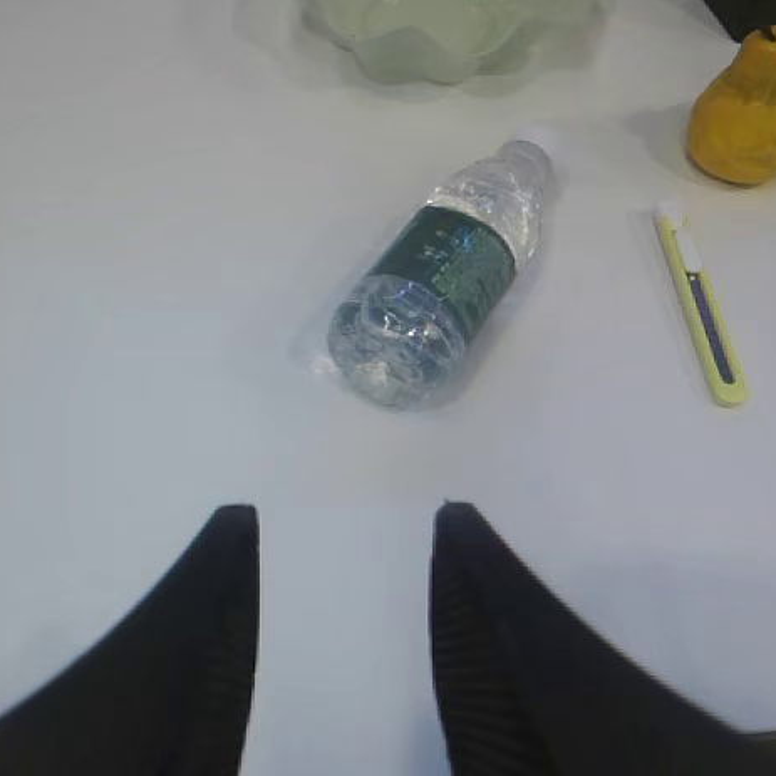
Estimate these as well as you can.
the bottle width estimate (millimeters) ... 54
deeper object, the yellow pear vs the bottle ... yellow pear
